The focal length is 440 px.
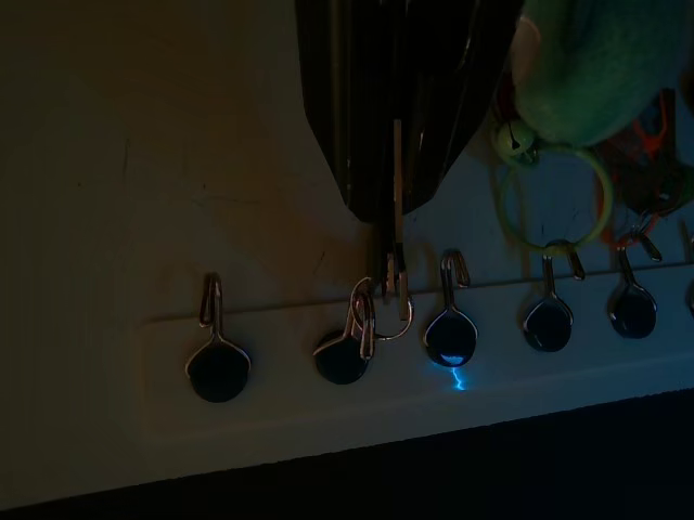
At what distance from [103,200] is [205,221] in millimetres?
28

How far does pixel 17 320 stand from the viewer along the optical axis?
0.382ft

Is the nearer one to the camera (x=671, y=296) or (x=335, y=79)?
(x=335, y=79)

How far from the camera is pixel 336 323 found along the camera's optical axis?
0.428 feet

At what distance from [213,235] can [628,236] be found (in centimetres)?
13.5

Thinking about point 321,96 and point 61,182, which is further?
point 61,182

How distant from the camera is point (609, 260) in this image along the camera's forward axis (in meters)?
0.148

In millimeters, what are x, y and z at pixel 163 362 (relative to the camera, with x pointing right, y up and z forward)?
(-51, -30, 122)

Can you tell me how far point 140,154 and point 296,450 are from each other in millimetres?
96

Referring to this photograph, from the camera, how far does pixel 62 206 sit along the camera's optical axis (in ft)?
0.389

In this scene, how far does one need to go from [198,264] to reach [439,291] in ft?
0.239

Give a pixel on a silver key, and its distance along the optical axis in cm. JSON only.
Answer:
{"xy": [403, 301], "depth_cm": 13.3}

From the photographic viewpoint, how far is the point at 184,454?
0.403ft

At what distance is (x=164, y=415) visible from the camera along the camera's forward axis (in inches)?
4.81

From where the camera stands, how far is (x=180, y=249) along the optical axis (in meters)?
0.123

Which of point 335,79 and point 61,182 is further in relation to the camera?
point 61,182

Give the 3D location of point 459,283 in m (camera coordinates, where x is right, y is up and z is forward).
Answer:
(0.035, -0.009, 0.139)

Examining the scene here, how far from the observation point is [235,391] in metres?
0.123
